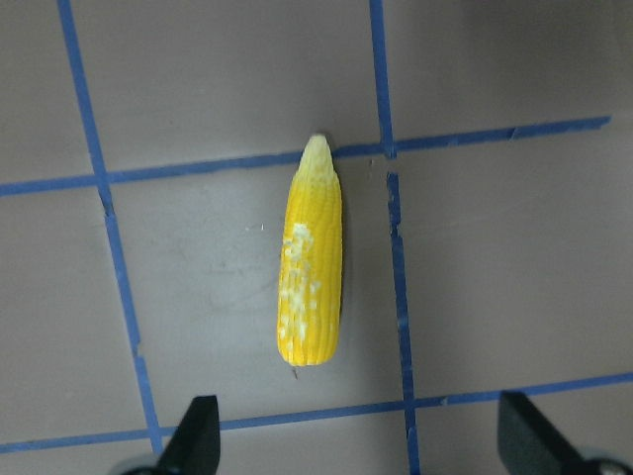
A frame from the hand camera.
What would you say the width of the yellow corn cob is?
My estimate is 4.8 cm.
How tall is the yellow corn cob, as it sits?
It's 4.7 cm tall.
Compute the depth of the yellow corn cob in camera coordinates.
Close to 35.3 cm.
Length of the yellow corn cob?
Best guess, 18.4 cm.
